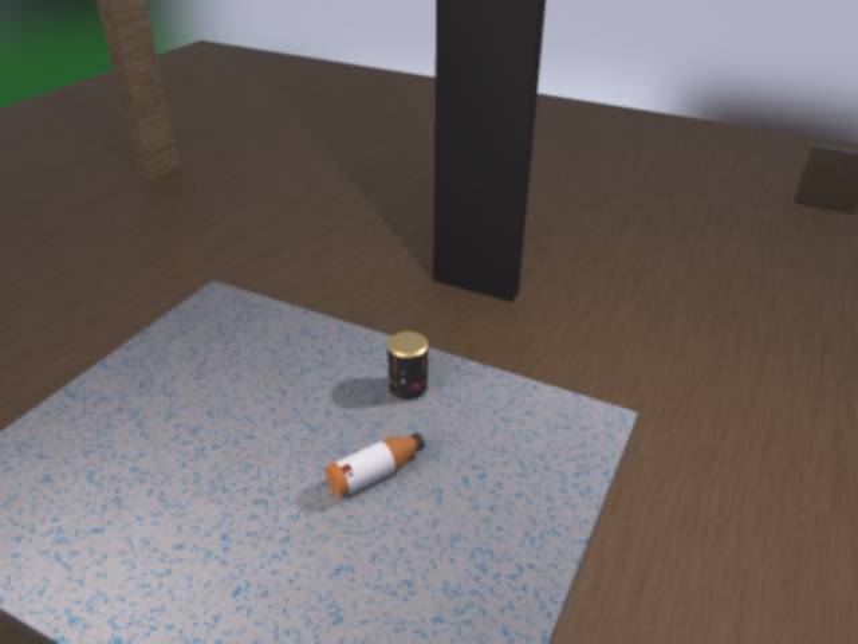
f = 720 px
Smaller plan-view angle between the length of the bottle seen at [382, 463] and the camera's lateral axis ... 34 degrees
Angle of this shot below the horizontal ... 36 degrees
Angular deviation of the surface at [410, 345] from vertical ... 89 degrees
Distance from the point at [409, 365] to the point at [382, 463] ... 20 centimeters
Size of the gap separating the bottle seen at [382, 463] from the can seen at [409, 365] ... 12 centimeters
